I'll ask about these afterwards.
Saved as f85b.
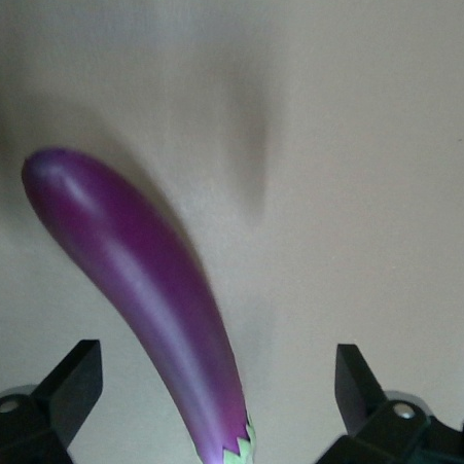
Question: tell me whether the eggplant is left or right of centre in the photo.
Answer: Left

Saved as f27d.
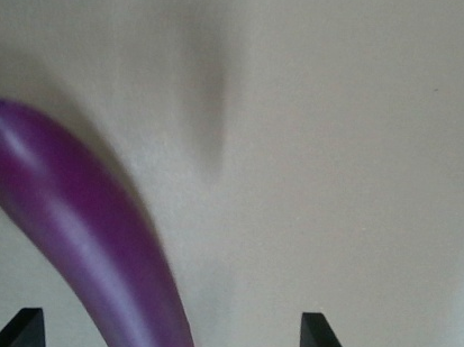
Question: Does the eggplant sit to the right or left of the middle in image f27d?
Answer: Left

